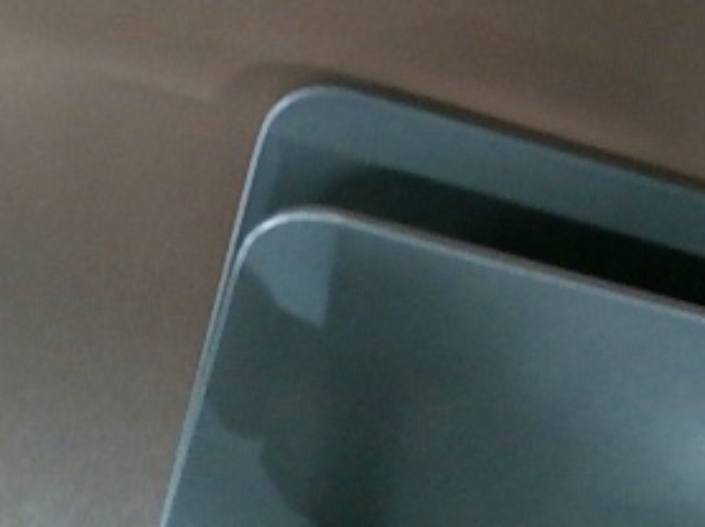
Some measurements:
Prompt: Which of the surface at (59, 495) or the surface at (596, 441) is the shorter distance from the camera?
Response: surface at (596, 441)

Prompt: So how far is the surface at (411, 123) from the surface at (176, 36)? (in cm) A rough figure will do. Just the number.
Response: 3

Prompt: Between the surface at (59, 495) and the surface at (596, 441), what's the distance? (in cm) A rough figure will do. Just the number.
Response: 10

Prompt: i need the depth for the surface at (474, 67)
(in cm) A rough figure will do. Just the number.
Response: 14

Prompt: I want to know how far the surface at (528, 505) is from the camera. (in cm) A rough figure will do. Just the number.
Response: 15

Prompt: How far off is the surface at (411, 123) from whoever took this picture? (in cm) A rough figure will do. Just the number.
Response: 14

